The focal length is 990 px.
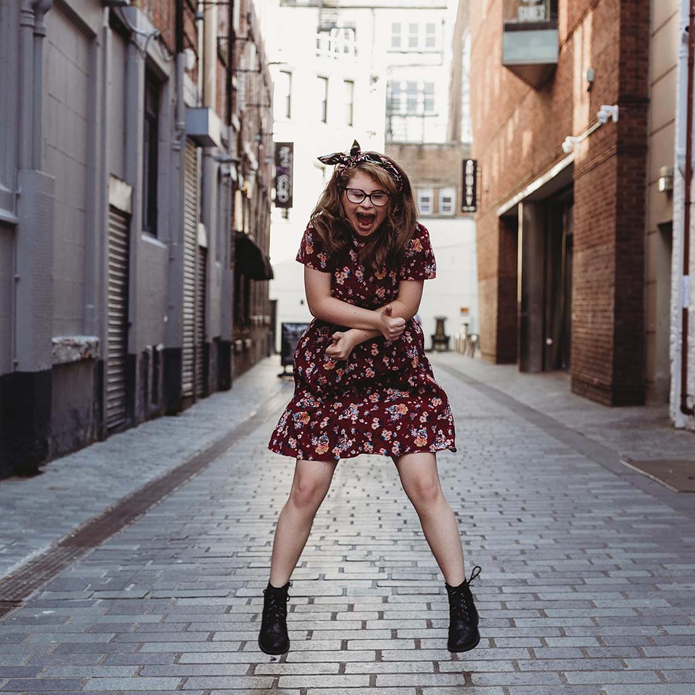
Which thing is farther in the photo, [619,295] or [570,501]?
[619,295]

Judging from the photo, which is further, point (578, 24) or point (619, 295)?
point (578, 24)

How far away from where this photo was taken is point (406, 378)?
11.5 feet

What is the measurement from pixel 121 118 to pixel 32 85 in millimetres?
3328

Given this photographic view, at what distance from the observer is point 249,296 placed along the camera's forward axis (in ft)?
83.9

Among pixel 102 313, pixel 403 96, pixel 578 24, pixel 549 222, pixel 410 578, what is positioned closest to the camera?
pixel 410 578

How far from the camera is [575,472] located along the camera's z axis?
26.0 feet

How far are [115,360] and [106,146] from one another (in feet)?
7.63

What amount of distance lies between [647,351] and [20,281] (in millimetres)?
9302

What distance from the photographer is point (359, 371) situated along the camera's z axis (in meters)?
3.47

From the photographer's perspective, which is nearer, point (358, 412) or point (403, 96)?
point (358, 412)

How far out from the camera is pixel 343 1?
52.0m

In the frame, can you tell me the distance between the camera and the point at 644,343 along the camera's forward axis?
1395 centimetres

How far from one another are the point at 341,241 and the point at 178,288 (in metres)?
10.1

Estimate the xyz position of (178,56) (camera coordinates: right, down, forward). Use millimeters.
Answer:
(-2283, -3921, 13375)

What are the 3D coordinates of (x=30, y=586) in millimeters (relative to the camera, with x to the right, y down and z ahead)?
(-1409, 1063, 4406)

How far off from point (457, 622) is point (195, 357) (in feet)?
39.7

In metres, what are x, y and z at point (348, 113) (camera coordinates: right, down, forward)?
(0.05, -10.80, 45.69)

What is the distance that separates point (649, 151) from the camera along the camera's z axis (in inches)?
540

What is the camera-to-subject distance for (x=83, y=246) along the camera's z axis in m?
9.44

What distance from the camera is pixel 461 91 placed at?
5019cm

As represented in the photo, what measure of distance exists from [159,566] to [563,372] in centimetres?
1874

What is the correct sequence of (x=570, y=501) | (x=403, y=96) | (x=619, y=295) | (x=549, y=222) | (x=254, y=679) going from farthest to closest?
(x=403, y=96) > (x=549, y=222) > (x=619, y=295) > (x=570, y=501) > (x=254, y=679)
